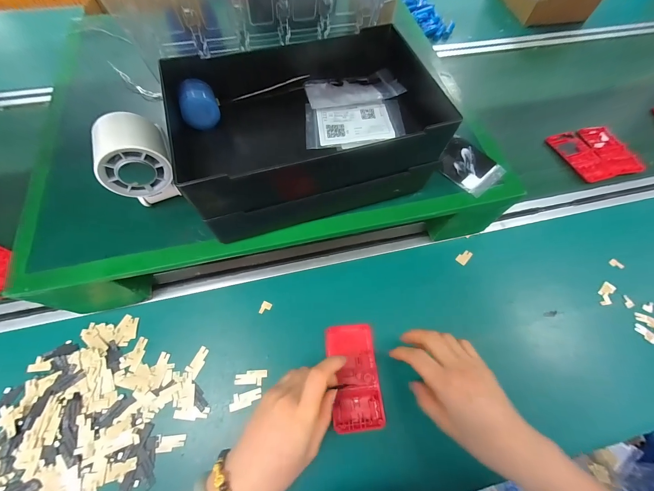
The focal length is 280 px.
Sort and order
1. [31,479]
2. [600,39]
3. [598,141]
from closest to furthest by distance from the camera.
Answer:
[31,479]
[598,141]
[600,39]

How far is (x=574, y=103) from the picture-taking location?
0.711 metres

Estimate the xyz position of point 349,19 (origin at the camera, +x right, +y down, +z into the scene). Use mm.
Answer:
(25, -245, 298)

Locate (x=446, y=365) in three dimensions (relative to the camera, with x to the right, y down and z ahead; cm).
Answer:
(12.0, 12.0, 27.7)

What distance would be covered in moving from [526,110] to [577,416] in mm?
707

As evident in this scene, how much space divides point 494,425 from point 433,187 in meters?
0.258

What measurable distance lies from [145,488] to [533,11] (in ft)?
3.776

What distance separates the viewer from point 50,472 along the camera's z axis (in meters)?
0.302

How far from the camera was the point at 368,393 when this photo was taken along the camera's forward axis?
343 mm

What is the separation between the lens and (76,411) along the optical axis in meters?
0.323

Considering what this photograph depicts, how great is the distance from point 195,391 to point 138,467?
3.55 inches

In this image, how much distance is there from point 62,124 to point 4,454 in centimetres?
39.3

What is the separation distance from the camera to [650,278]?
1.414 ft

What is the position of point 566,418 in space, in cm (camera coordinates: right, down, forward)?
(39.1, 28.1, 45.0)

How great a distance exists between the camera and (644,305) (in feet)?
1.335

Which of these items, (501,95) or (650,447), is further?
(501,95)

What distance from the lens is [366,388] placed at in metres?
0.345

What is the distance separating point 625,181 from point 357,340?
0.591 m

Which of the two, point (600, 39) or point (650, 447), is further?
point (600, 39)

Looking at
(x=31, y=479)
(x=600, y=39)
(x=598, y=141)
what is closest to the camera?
(x=31, y=479)

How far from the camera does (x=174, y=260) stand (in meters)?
0.309

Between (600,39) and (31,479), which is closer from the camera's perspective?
(31,479)

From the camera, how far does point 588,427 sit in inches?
16.93
